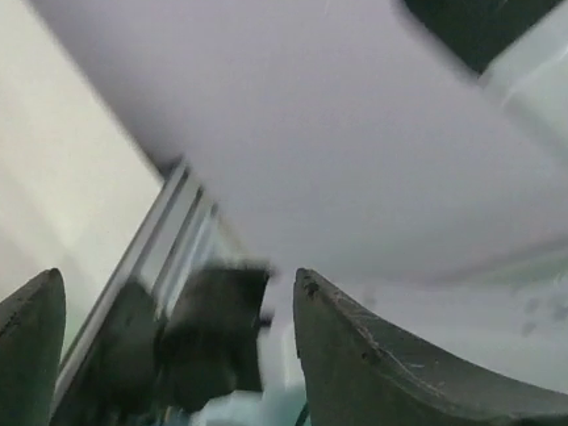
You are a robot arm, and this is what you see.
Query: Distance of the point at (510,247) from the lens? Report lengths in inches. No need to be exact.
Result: 28 inches.
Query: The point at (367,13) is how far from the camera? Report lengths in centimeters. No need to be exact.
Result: It's about 58 centimeters away.
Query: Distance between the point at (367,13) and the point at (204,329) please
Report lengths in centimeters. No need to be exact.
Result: It's about 38 centimeters.
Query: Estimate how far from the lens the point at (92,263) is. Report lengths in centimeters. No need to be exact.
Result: Roughly 47 centimeters from the viewpoint.
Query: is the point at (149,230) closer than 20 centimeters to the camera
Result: Nope
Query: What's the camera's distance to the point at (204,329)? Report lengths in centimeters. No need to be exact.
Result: Roughly 35 centimeters from the viewpoint.
